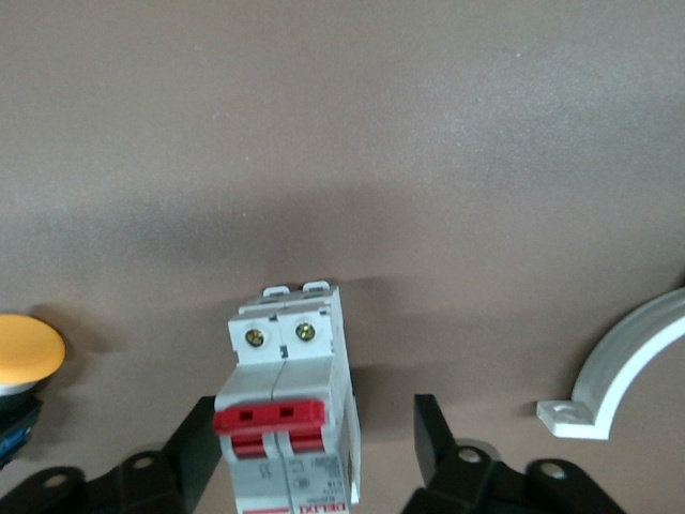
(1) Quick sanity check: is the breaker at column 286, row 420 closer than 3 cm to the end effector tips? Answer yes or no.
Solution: No.
